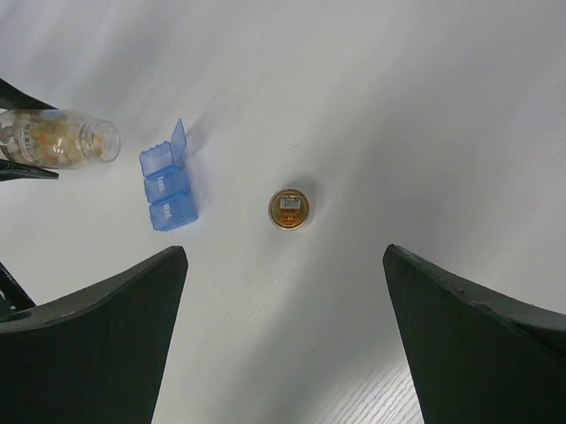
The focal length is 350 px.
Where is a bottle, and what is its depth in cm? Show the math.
Pixel: (46, 139)
Edges: (60, 110), (60, 168)
Span in pixels = 168 - 110 = 58 px
True span ~ 4.8 cm
Distance = focal length * true span / span in pixels = 350 * 4.8 / 58 = 29.0 cm
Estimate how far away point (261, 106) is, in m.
0.34
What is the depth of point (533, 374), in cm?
6.1
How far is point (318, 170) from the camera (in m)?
0.32
